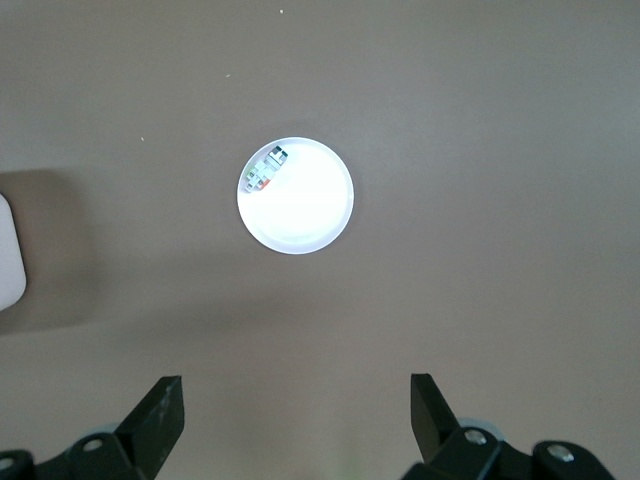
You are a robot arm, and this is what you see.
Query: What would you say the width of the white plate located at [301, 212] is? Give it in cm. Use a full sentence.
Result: The real width of the white plate located at [301, 212] is roughly 18.4 centimetres.
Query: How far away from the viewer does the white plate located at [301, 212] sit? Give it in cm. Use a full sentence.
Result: Along the camera's viewing axis, the white plate located at [301, 212] is 62.9 centimetres out.
